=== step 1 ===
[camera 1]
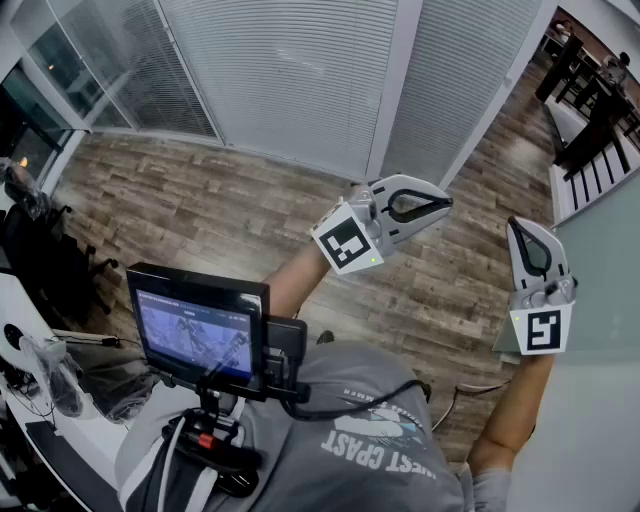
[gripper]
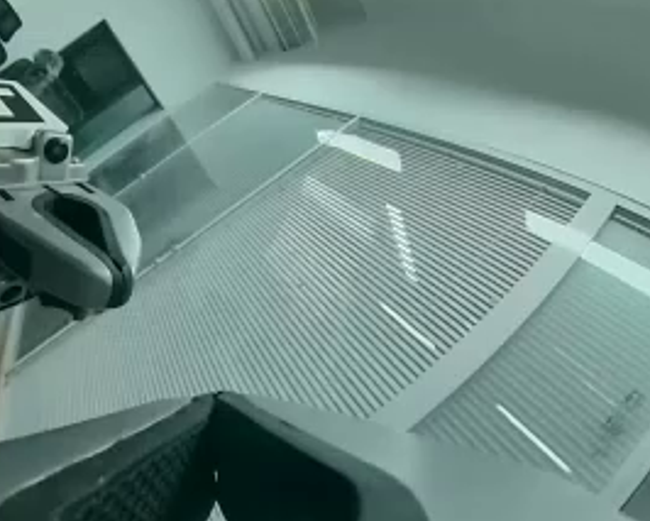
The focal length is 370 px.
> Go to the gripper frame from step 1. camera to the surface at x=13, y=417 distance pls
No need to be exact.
4 feet
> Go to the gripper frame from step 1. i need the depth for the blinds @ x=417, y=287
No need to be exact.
4 feet
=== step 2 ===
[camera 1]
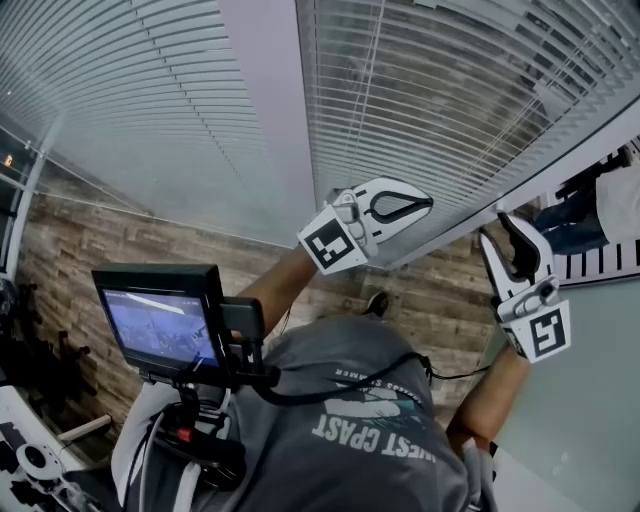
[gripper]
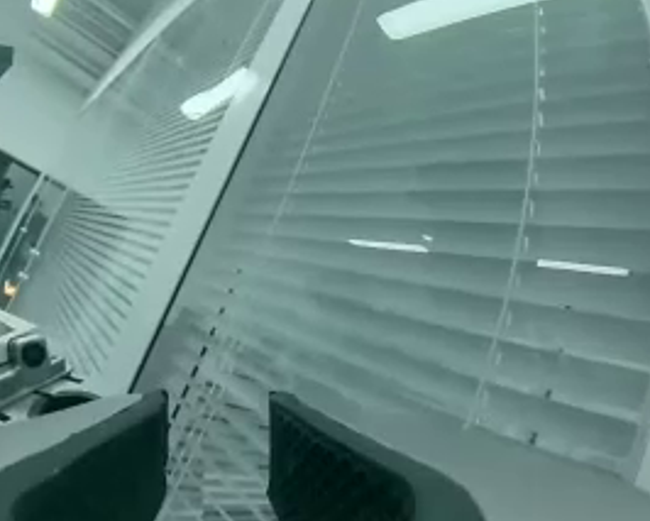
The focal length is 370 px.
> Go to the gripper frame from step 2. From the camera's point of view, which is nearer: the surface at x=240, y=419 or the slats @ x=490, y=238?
the slats @ x=490, y=238
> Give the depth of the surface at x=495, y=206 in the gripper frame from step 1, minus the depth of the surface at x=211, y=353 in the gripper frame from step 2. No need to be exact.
3 feet
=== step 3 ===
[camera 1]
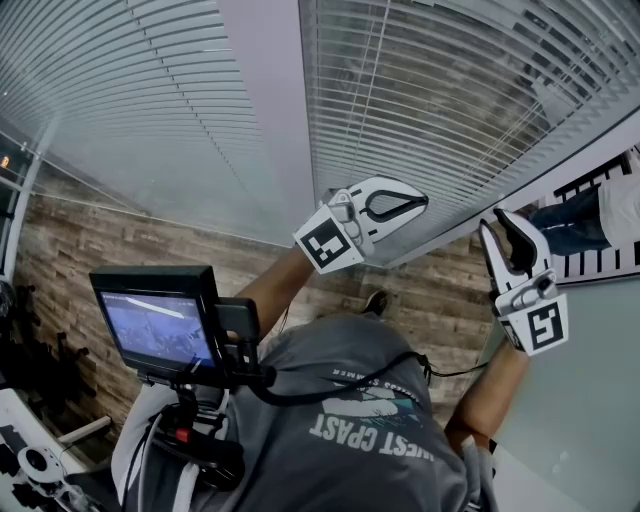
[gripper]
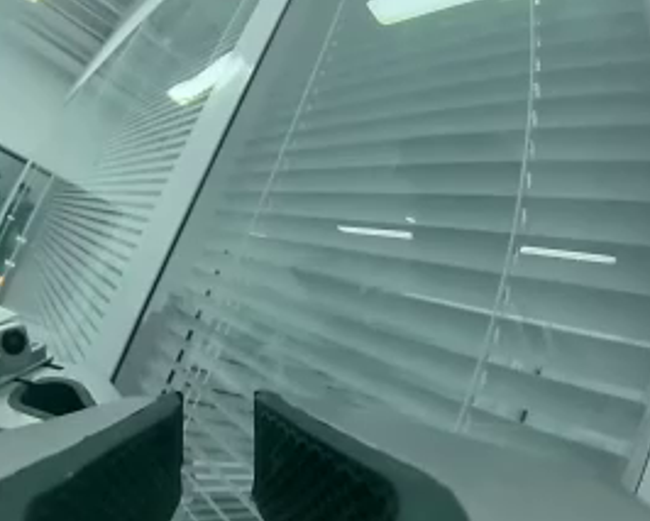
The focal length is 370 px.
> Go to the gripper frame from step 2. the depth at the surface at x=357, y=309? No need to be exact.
1 foot
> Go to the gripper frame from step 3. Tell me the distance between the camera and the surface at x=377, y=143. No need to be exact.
1 foot
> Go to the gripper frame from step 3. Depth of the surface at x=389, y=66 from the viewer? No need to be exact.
1 foot
